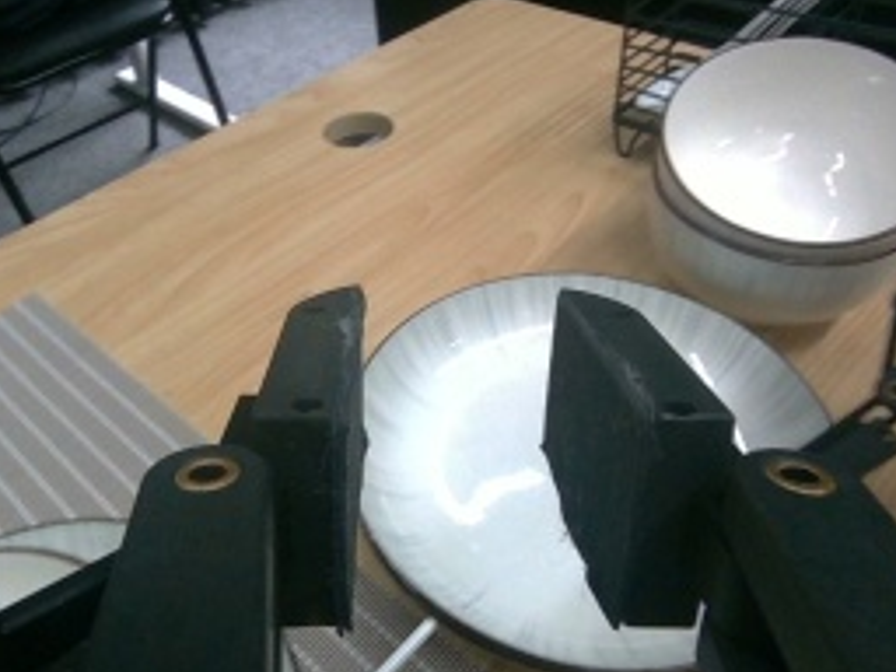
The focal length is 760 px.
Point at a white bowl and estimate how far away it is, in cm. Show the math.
Pixel: (806, 155)
Opposite edges: (708, 294), (871, 50)
Apparent size = √((871 − 708)² + (294 − 50)²) = 293 px
Real size ≈ 13.1 cm
Depth = focal length × real size ÷ apparent size = 760 × 13.1 ÷ 293 = 34.0 cm
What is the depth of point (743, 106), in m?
0.34
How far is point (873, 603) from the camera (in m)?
0.05
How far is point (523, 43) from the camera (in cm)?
61.3
